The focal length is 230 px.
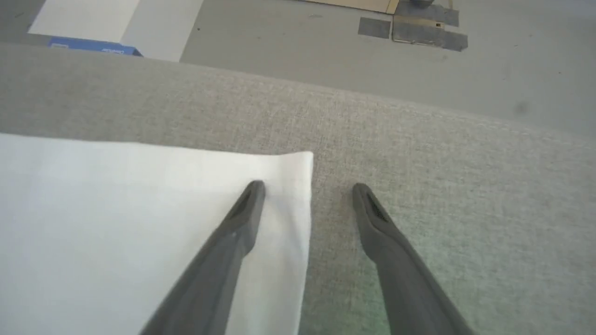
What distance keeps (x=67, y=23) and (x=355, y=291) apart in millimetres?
657

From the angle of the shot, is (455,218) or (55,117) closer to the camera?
(455,218)

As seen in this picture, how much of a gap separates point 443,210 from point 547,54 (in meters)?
0.767

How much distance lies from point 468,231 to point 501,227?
0.017m

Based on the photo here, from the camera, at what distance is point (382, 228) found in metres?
0.079

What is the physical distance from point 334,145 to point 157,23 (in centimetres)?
55.9

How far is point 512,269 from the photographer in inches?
3.76

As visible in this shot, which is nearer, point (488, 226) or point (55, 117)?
point (488, 226)

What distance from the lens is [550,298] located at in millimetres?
91

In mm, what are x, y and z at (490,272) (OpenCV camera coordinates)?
(82, 45, 96)

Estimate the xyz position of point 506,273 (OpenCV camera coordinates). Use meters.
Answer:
(0.090, 0.046, 0.095)

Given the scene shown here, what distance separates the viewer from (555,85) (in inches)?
20.43

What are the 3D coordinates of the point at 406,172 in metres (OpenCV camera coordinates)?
(0.053, 0.002, 0.112)

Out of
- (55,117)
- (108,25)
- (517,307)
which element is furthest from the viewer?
(108,25)

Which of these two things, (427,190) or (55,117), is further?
(55,117)

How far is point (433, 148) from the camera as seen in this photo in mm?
115

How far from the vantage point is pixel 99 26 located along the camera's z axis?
1.325ft

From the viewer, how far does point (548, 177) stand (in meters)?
0.110

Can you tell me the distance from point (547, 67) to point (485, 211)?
28.72 inches

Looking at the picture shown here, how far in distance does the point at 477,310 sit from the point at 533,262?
0.117ft

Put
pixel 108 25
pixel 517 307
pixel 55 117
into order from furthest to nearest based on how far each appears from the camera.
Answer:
pixel 108 25 → pixel 55 117 → pixel 517 307

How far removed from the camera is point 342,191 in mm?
122

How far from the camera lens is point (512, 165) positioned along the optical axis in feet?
0.369
